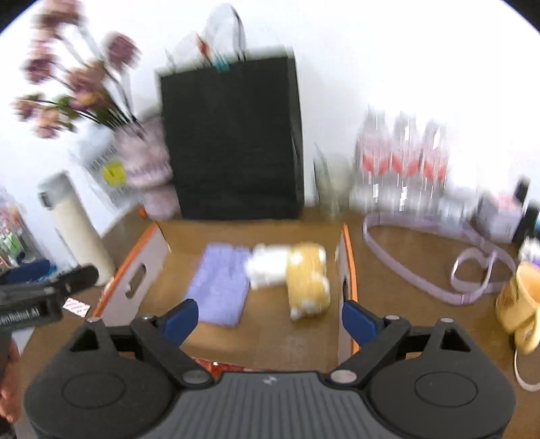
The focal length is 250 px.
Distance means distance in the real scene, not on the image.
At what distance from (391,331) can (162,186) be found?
547 mm

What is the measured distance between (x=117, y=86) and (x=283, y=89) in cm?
30.4

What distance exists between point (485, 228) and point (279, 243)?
0.483 metres

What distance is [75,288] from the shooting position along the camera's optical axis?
0.147m

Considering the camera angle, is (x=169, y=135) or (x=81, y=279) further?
(x=169, y=135)

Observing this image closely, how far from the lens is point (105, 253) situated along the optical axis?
16.17 inches

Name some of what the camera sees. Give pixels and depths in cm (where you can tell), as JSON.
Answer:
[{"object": "folded purple cloth", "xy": [219, 276], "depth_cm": 39.0}, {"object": "glass", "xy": [327, 182]}, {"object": "yellow mug", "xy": [520, 300]}, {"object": "black paper bag", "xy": [233, 134], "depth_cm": 39.5}, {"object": "open cardboard box", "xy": [155, 243], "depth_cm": 42.0}, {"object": "purple cable", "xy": [438, 256]}]

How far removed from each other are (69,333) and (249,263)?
0.361m

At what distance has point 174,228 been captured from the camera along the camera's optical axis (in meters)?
0.426

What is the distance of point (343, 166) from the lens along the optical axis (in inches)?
19.26

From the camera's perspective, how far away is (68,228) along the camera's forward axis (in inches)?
12.63

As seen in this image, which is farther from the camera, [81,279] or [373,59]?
[373,59]

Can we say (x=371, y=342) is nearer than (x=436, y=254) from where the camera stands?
Yes

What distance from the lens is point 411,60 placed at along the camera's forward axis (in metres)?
0.310

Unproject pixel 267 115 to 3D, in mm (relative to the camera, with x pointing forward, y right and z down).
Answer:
(356, -5, -200)

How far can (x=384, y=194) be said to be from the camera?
47.4 cm

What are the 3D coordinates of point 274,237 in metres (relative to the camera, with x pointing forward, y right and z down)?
(0.395, 0.005, -0.011)

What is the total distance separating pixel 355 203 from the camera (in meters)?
0.512
